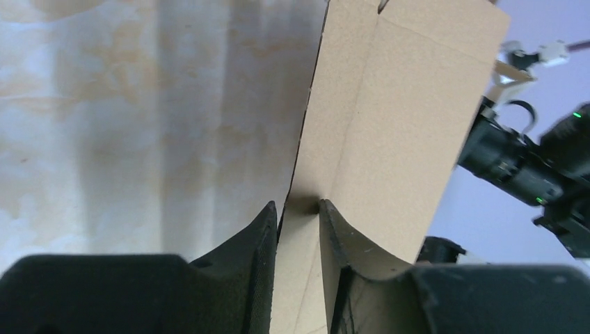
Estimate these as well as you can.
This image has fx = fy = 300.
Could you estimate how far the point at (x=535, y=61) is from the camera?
Approximately 29.4cm
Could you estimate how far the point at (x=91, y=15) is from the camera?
Approximately 14.8cm
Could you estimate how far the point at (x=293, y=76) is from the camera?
Approximately 28.8cm
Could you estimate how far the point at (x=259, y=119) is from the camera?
Approximately 26.2cm
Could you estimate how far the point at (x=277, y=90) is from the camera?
Approximately 27.3cm
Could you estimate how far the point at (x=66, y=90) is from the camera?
Approximately 14.6cm
